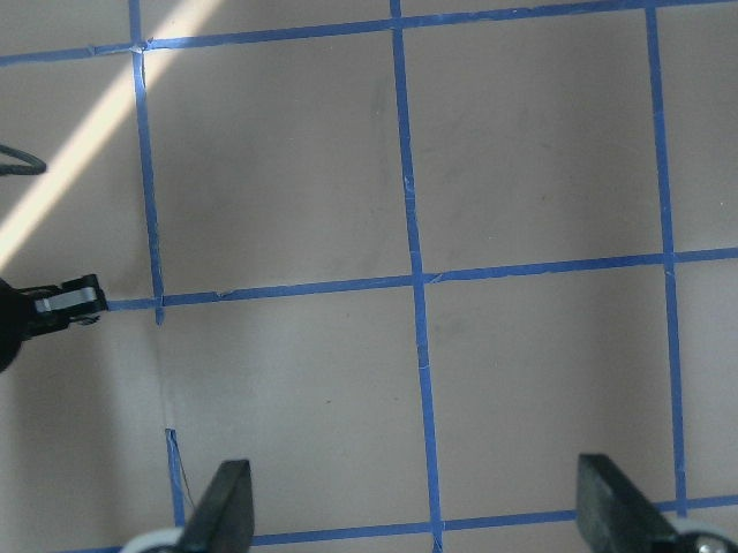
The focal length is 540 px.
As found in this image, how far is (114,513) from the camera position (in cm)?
51.6

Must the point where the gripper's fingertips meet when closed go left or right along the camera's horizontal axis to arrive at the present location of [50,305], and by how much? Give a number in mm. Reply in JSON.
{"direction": "left", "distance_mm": 248}

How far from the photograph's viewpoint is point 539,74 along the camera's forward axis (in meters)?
0.499

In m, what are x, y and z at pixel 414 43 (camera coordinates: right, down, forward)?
(0.040, -0.217, 0.498)

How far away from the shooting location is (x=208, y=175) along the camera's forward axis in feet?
1.651

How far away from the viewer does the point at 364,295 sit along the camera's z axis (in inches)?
19.99

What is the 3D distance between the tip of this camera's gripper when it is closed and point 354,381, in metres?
0.355

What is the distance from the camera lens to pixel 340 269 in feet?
1.663

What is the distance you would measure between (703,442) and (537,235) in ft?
0.845

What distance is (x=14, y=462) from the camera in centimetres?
51.4

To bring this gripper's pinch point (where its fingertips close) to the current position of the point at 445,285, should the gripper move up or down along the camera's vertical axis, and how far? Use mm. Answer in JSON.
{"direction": "up", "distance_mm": 49}

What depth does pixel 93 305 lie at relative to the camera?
0.411 meters

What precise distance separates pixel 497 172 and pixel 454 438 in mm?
256

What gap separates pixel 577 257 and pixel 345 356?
9.38 inches

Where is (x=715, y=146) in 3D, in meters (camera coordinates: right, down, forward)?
(0.323, -0.122, 0.502)

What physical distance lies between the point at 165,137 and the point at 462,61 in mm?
286

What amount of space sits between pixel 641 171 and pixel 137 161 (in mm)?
473

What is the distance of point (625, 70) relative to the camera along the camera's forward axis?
49.9cm

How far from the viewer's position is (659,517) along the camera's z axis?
0.112 meters

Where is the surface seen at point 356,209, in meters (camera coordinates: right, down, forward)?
(-0.014, -0.064, 0.505)

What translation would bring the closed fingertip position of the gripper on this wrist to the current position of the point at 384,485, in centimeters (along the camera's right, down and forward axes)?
(0.1, 14.3, 35.5)

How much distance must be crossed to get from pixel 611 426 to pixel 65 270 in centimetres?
54.1
